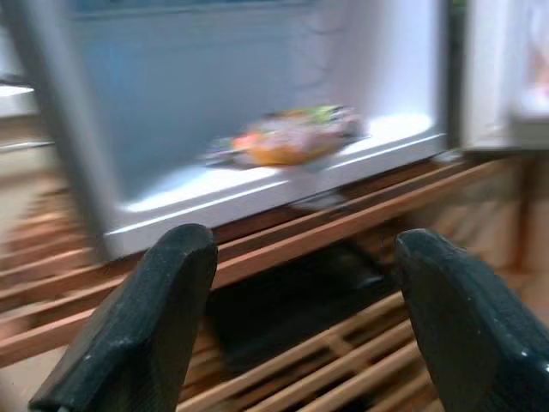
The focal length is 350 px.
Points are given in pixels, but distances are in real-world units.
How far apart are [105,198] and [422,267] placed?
0.899 feet

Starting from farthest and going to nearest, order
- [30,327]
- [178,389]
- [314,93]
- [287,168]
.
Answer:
1. [314,93]
2. [287,168]
3. [30,327]
4. [178,389]

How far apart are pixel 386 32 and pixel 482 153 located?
8.15 inches

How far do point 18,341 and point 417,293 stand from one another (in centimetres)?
25.6

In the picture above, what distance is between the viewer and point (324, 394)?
0.365m

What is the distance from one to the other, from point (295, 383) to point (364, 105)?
1.241 feet

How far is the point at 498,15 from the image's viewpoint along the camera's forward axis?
38.7 cm

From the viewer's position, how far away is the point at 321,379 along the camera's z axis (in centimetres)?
36.0

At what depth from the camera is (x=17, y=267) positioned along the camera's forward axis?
12.16 inches

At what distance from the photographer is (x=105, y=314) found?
0.062 meters

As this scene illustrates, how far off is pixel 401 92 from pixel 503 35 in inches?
4.95

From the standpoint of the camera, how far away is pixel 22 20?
9.23 inches

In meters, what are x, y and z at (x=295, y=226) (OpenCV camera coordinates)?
(0.015, 0.017, 0.319)

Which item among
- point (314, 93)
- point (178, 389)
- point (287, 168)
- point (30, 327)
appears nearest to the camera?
point (178, 389)

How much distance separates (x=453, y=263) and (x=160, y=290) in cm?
6.0

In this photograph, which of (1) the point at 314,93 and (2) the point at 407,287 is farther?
(1) the point at 314,93

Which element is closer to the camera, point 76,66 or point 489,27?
point 76,66

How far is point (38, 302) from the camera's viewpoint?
272mm

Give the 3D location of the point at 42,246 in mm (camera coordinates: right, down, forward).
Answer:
(-235, 39, 344)

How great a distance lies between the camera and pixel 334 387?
370mm

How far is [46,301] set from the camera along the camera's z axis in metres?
0.273

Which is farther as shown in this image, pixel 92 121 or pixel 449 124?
pixel 449 124

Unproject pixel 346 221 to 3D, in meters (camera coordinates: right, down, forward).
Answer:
(0.061, 0.012, 0.320)
